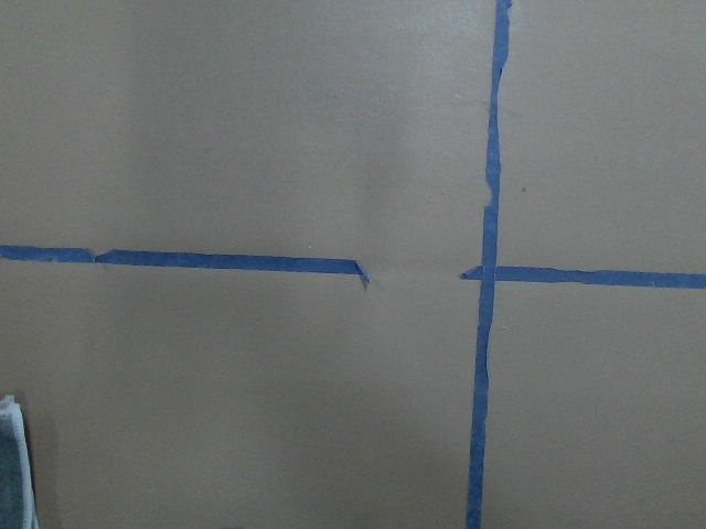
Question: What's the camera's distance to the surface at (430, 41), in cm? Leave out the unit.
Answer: 34.4

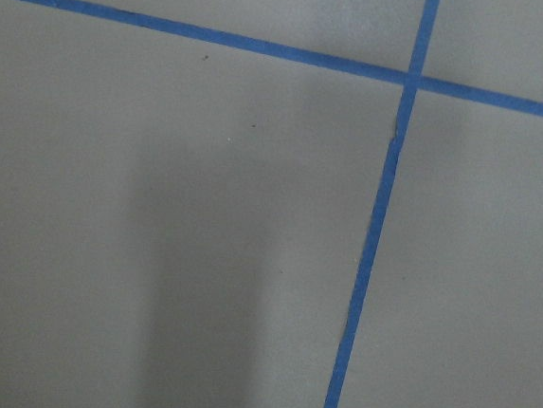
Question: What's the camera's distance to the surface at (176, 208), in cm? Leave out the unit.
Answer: 35.0

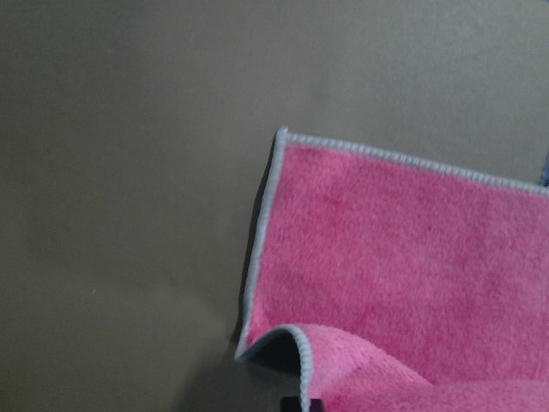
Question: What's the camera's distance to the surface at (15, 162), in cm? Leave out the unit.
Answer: 20.5

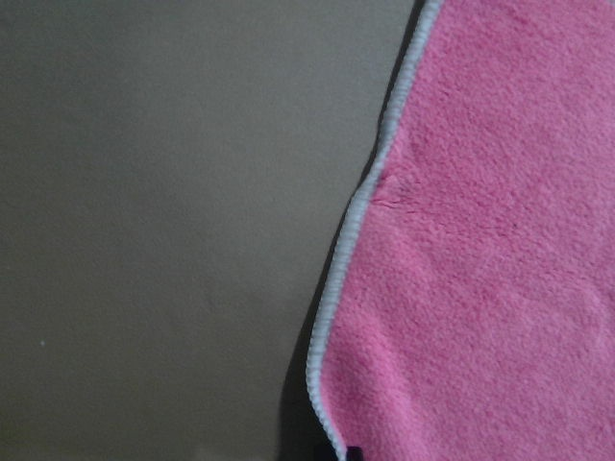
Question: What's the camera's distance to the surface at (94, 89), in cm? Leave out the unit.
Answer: 14.6

